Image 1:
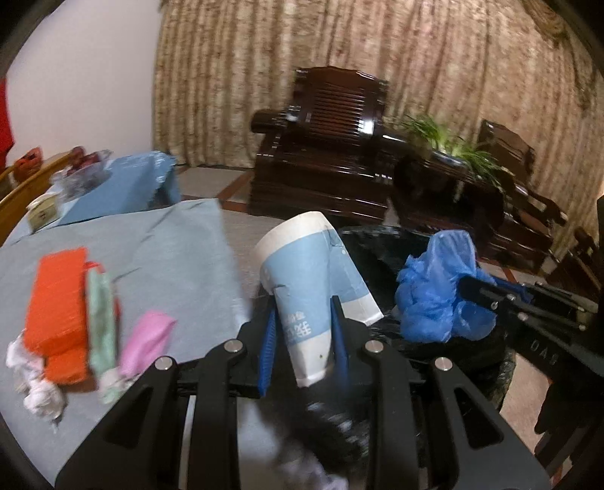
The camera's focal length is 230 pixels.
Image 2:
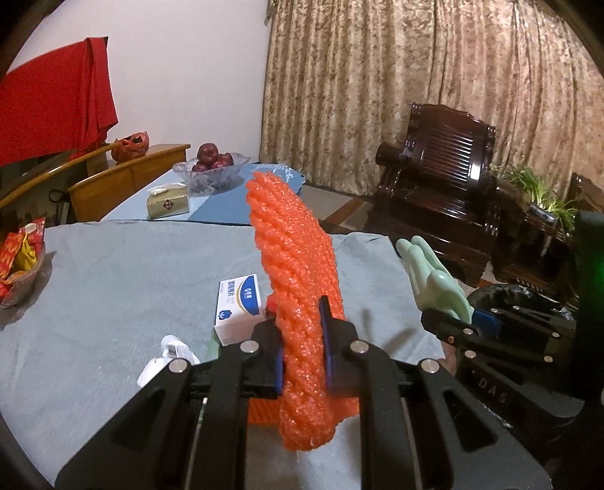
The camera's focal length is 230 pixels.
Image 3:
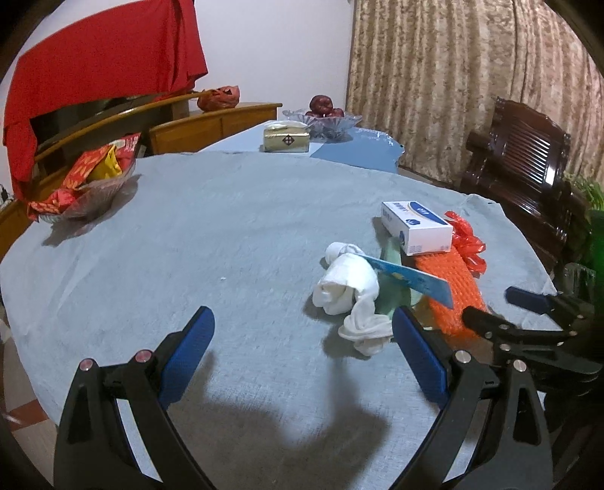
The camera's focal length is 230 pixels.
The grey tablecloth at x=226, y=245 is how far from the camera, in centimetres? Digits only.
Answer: 27.0
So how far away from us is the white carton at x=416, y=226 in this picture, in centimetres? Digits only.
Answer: 22.1
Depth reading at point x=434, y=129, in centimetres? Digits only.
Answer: 169.3
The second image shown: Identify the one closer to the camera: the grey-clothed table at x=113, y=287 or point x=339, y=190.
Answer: grey-clothed table at x=113, y=287
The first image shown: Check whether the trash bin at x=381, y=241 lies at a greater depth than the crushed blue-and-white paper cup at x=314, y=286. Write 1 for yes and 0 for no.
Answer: 1
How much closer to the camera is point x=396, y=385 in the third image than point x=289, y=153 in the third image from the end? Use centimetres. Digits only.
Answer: 119.2
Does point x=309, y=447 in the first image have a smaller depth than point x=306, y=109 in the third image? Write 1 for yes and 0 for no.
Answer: 1
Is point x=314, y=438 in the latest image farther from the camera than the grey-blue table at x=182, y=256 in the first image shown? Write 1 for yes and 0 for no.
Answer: 0
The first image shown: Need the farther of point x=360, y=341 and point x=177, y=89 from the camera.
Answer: point x=177, y=89
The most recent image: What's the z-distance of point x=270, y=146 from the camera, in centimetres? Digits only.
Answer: 54.5
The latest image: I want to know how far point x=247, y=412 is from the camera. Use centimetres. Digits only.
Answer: 12.8
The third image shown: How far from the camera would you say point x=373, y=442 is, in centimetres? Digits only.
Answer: 11.1
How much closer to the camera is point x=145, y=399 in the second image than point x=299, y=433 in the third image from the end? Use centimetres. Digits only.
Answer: 9.8
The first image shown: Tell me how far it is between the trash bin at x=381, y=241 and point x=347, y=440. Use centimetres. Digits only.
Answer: 30.6
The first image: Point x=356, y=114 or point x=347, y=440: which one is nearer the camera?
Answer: point x=347, y=440
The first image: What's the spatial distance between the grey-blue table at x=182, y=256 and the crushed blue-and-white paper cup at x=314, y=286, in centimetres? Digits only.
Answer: 27.5
